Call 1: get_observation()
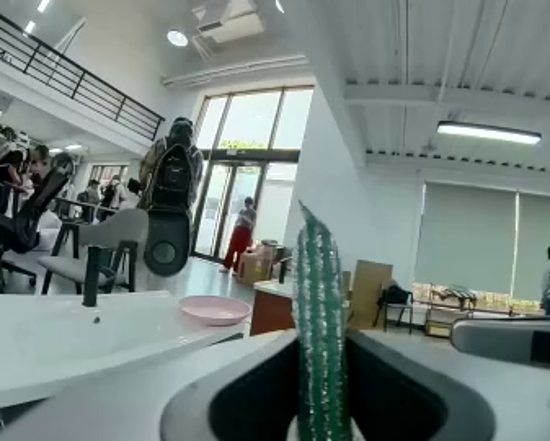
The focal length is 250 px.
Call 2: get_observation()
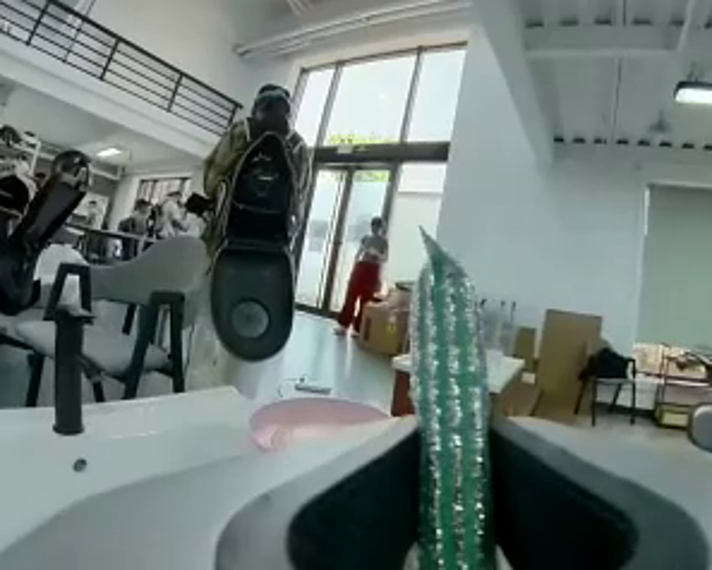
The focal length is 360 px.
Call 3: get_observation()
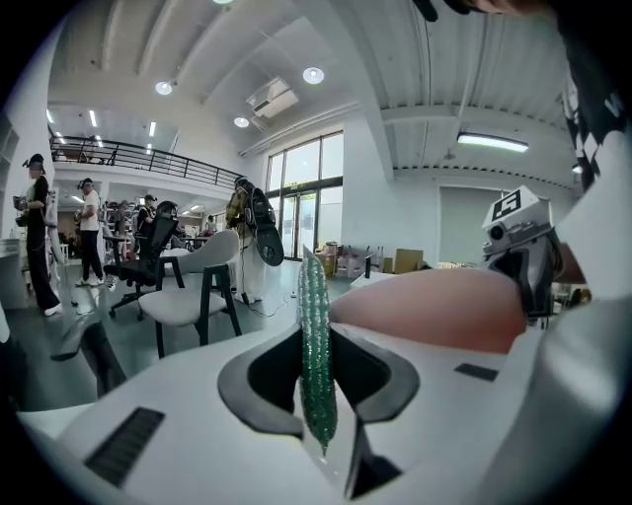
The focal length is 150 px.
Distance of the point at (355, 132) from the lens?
3.52 m.

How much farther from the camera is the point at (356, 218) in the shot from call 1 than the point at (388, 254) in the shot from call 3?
0.77 m.

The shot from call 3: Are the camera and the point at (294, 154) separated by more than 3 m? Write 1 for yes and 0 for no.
1

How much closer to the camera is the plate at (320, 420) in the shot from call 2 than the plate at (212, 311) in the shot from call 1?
0.21 m.

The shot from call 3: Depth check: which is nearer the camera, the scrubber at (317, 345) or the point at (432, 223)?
The scrubber at (317, 345).

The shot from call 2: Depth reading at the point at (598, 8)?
1.47 m.

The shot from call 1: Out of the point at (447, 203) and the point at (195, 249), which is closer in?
The point at (447, 203).

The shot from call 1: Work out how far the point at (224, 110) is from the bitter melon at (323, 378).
7.05 m.

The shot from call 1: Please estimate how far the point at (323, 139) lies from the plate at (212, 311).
4.32 m.

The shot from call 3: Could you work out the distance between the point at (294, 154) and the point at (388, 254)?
4.86 m.

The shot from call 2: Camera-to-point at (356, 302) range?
4.83 m.

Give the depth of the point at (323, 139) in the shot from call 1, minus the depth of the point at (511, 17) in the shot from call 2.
2.99 m.

